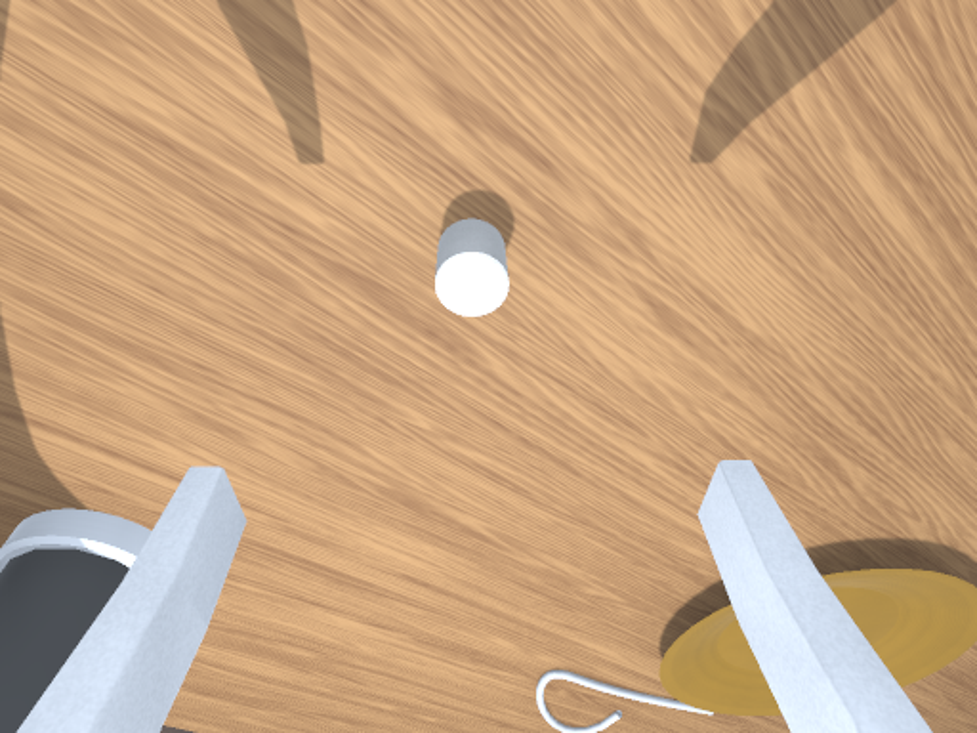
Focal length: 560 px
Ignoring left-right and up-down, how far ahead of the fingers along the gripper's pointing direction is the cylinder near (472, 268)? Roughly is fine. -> ~9 centimeters
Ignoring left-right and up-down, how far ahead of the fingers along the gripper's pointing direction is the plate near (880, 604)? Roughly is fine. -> ~11 centimeters
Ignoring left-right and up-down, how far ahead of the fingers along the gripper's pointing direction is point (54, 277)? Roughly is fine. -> ~11 centimeters
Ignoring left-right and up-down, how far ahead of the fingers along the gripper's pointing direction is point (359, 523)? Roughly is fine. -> ~11 centimeters
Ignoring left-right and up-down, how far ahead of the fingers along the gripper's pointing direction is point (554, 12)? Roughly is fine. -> ~12 centimeters
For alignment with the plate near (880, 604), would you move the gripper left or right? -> Right
